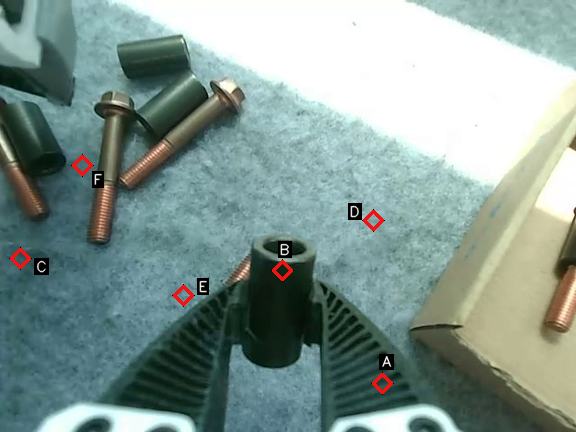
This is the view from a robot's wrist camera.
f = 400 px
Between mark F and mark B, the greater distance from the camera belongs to mark F.
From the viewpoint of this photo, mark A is 85 millimetres away.
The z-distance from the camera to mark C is 188 millimetres.
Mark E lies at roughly 186 millimetres from the camera.
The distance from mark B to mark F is 145 millimetres.
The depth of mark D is 201 millimetres.
